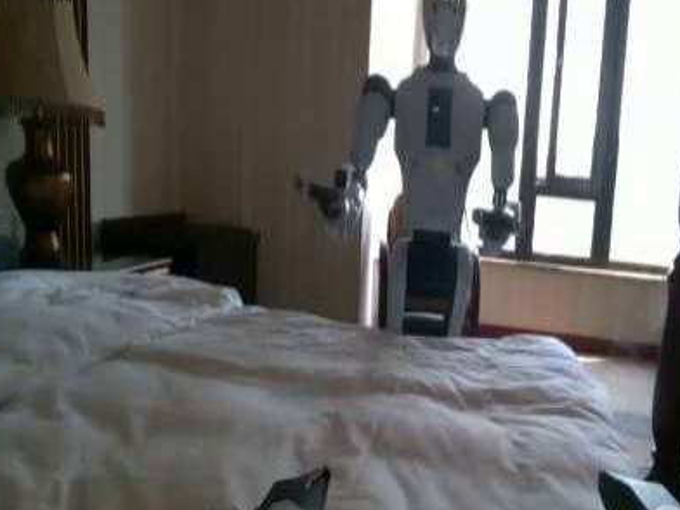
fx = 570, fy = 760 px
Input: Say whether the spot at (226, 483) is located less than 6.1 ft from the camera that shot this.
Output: yep
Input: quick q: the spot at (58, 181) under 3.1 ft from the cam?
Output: nope
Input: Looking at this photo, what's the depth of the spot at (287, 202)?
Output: 11.9 ft
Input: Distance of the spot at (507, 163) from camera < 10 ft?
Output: yep
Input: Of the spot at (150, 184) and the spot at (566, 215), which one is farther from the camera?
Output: the spot at (566, 215)
